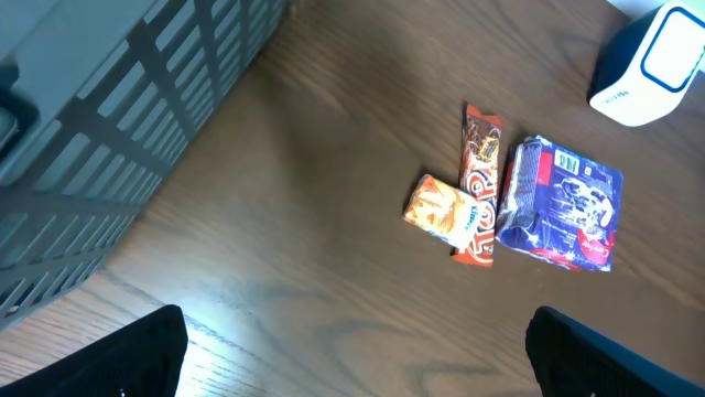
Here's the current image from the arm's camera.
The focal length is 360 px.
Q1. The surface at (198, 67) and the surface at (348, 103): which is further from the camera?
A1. surface at (348, 103)

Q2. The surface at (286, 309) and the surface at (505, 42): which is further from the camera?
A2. surface at (505, 42)

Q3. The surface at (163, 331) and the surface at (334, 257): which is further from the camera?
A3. surface at (334, 257)

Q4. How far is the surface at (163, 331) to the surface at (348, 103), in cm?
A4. 33.5

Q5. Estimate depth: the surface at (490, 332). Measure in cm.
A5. 40.9

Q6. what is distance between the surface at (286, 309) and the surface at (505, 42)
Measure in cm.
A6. 41.5

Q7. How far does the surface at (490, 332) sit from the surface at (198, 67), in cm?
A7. 39.3

